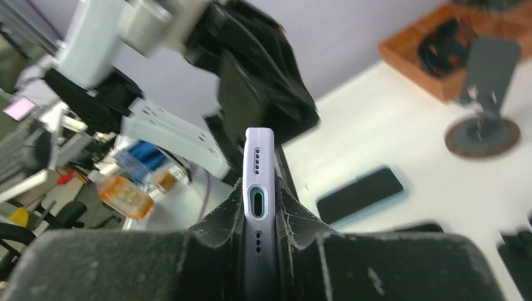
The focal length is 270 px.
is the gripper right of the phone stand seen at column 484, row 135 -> No
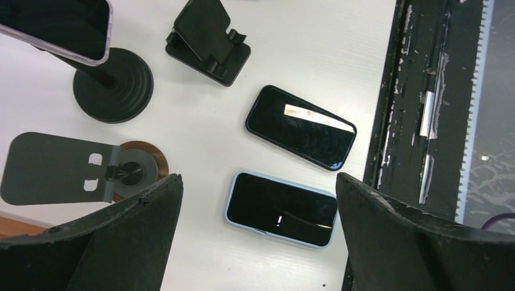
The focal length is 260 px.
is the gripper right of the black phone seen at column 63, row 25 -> Yes
